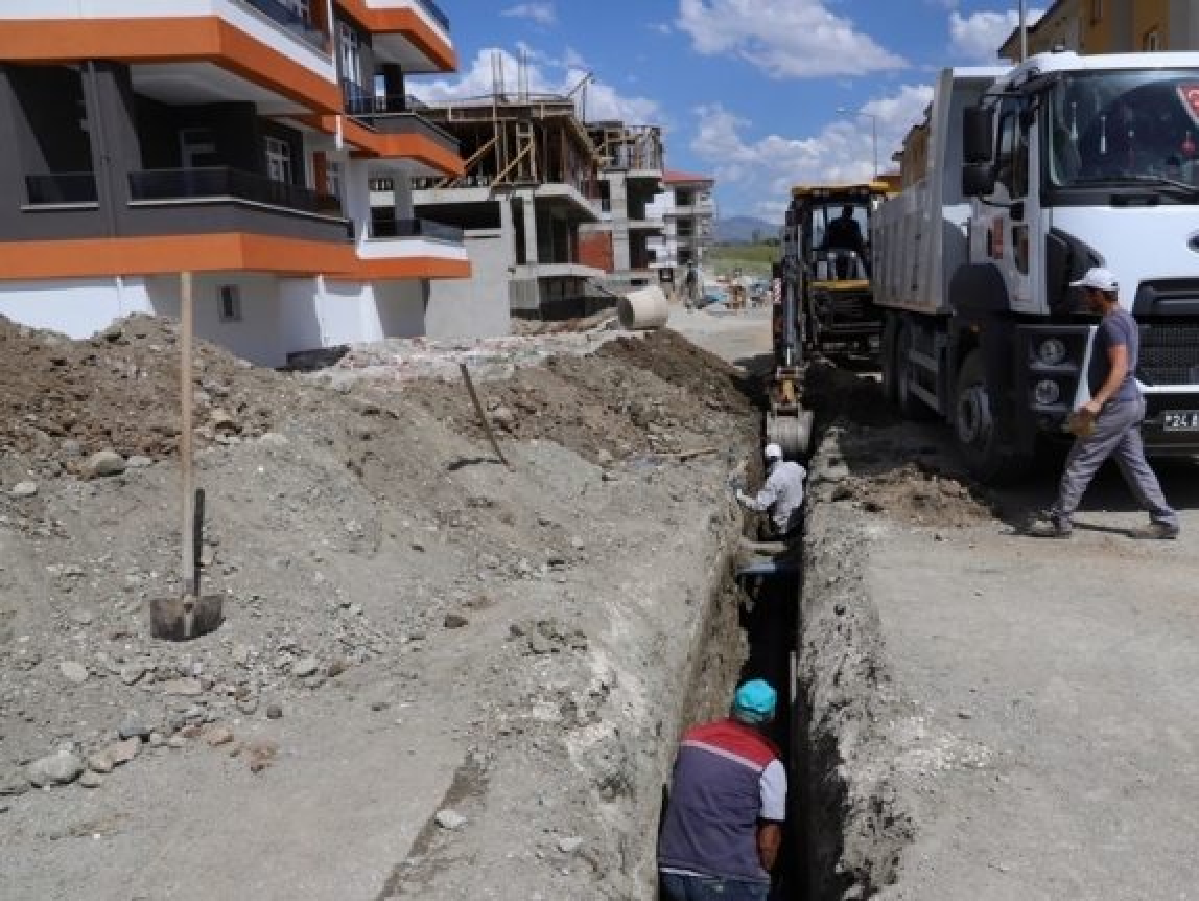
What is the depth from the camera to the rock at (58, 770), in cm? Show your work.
Opposite edges: (29, 782), (82, 758)
Real size parallel to the image plane: about 25.4 cm
Size in the image = sqrt((82 - 29)^2 + (782 - 758)^2) = 58 px
Focal length: about 1040 px
Distance from the camera = focal length * real size / size in the image = 1040 * 25.4 / 58 = 455.4 cm
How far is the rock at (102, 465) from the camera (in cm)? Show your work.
Opposite edges: (82, 470), (127, 462)
Real size parallel to the image plane: about 29.1 cm
Size in the image = sqrt((127 - 82)^2 + (470 - 462)^2) = 46 px
Distance from the camera = focal length * real size / size in the image = 1040 * 29.1 / 46 = 657.9 cm
